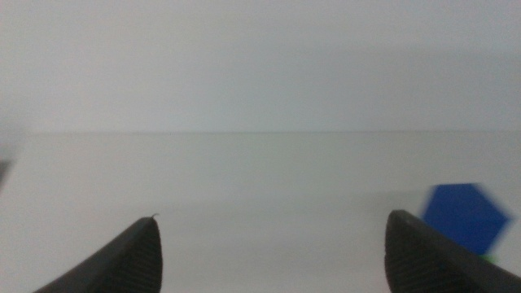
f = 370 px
Report fingertip-to-blue cube at column 461, row 215 range. Answer in a sentence.
Answer: The gap between the jaw tips and the blue cube at column 461, row 215 is about 286mm.
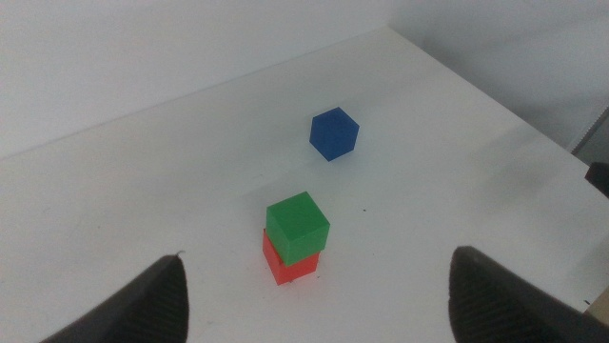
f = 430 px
Report fingertip-to-green cube at column 297, row 222 range. Answer in a sentence.
Answer: The gap between the jaw tips and the green cube at column 297, row 222 is about 328mm.
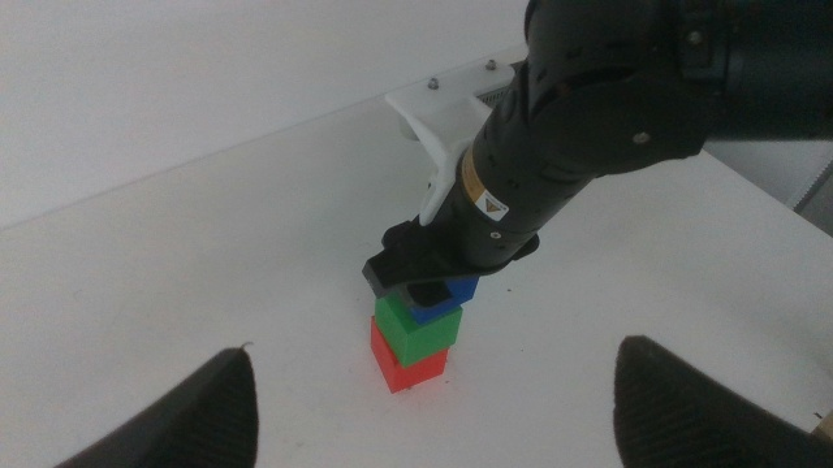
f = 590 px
Report fingertip-to-green cube at column 414, row 339 range. Answer in a sentence.
Answer: The gap between the jaw tips and the green cube at column 414, row 339 is about 330mm.
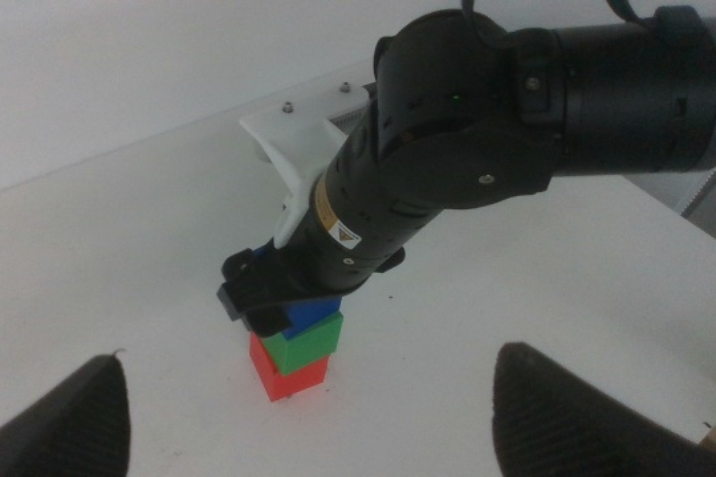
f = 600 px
Report fingertip-to-green cube at column 296, row 351 range. Answer in a sentence.
Answer: The gap between the jaw tips and the green cube at column 296, row 351 is about 337mm.
